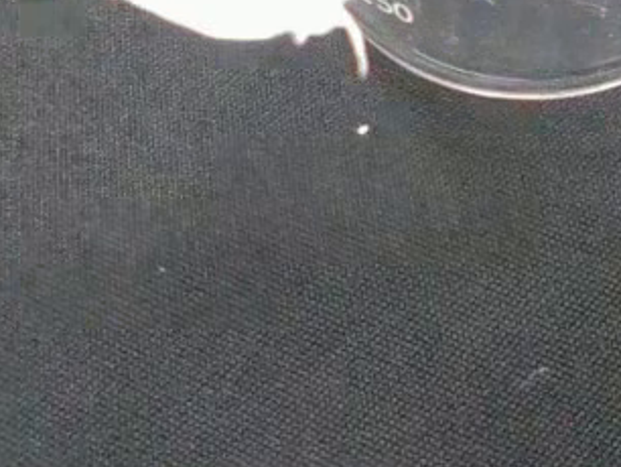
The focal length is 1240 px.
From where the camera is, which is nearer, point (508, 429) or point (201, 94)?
point (508, 429)

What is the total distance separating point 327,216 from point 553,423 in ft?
0.130

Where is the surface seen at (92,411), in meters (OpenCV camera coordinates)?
(-0.026, 0.022, 0.157)

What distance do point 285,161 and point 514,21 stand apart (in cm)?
3.8

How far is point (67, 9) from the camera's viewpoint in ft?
0.592

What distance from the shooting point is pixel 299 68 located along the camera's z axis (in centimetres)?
17.3

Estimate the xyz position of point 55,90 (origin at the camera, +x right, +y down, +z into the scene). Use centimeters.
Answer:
(-3.5, -2.0, 17.5)

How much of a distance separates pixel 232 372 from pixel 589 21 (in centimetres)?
7.0

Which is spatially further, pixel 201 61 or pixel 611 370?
pixel 201 61

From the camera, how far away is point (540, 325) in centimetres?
15.5

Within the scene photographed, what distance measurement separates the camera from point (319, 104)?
0.560ft

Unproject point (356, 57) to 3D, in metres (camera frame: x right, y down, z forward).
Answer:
(0.006, -0.025, 0.173)

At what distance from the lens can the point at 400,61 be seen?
0.173 meters

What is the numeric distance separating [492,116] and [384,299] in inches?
1.19

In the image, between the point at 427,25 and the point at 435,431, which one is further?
the point at 427,25

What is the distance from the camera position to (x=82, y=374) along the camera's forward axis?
159 millimetres

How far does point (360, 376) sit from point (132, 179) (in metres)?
0.041

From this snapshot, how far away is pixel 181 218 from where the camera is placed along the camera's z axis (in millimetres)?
166

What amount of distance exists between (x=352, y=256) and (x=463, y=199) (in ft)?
0.055

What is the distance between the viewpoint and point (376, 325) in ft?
0.517

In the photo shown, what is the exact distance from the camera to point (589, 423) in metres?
0.150
